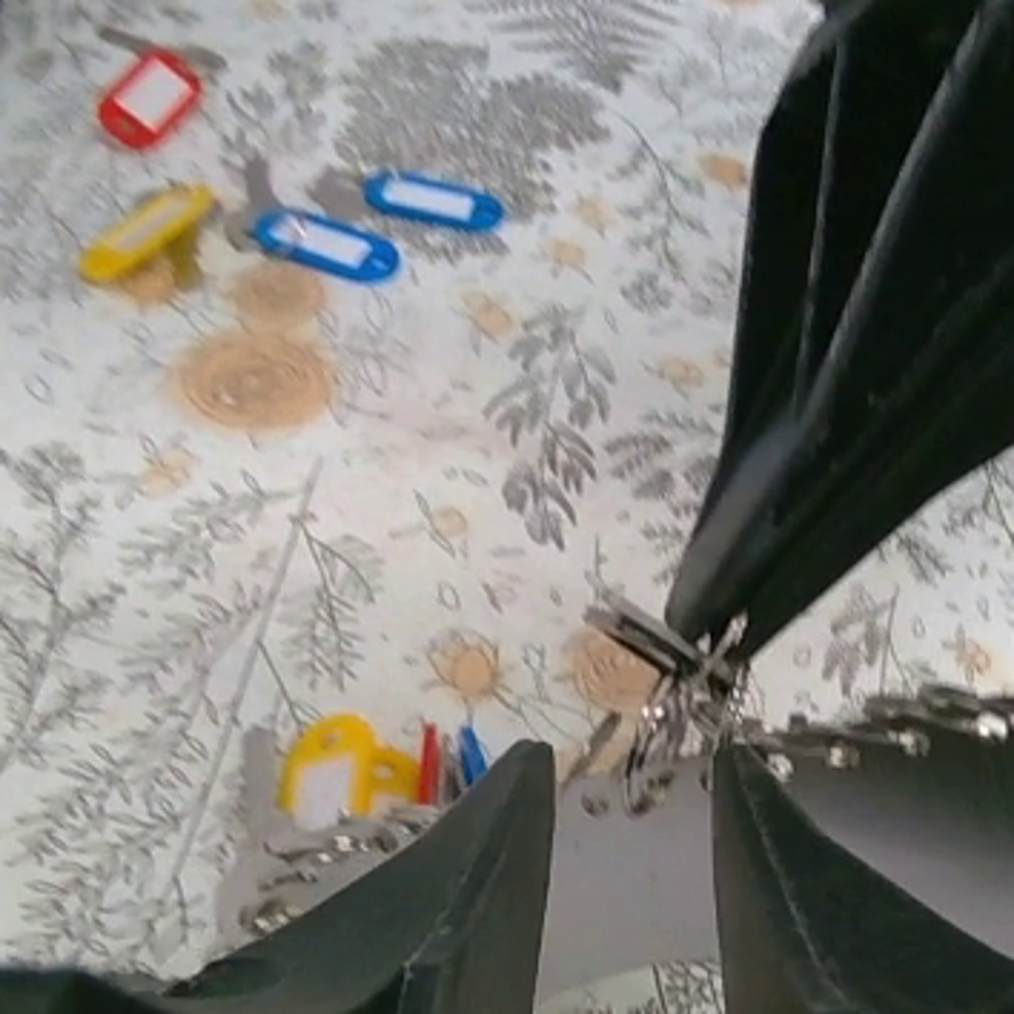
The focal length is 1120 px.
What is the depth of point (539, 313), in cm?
36.0
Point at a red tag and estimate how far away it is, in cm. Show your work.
Position in the image: (147, 104)
Edges: (125, 75), (175, 125)
Span in the image = sqrt((175 - 125)**2 + (125 - 75)**2) = 71 px
Physical span ~ 2.5 cm
Depth = focal length * physical span / span in the image = 1120 * 2.5 / 71 = 39.4 cm
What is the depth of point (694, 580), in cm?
15.1
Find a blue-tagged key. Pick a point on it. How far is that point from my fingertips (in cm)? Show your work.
Where the fingertips would meet: pixel (626, 762), depth ~ 14.9 cm
Blue-tagged key: pixel (299, 236), depth ~ 35.6 cm
Forward = object depth - fingertip depth = 35.6 - 14.9 = 20.7 cm
Right of the fingertips ~ -11.0 cm
Down from the fingertips ~ -14.3 cm
Distance = sqrt(forward**2 + right**2 + down**2) = sqrt(20.7**2 + (-11.0)**2 + (-14.3)**2) = 27.5 cm
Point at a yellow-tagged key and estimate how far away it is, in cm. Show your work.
Position in the image: (173, 213)
Edges: (81, 271), (211, 192)
Span in the image = sqrt((211 - 81)**2 + (271 - 192)**2) = 152 px
Physical span ~ 4.7 cm
Depth = focal length * physical span / span in the image = 1120 * 4.7 / 152 = 34.6 cm
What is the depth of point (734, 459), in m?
0.156
